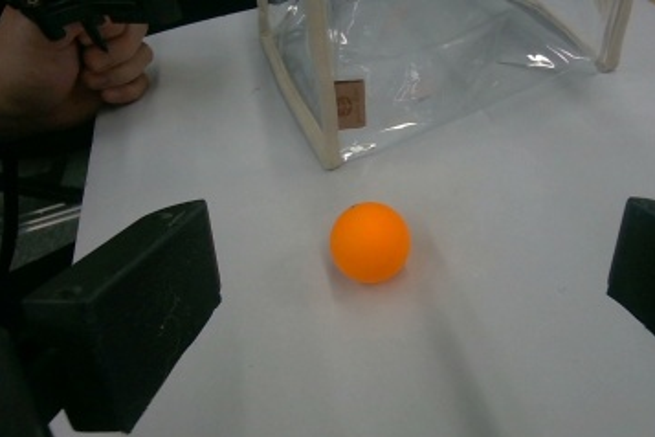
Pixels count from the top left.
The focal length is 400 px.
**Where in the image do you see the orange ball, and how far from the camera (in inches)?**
(369, 243), 7.3 inches

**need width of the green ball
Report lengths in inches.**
No green ball visible

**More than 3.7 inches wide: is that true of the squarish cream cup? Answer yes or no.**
Squarish cream cup not found

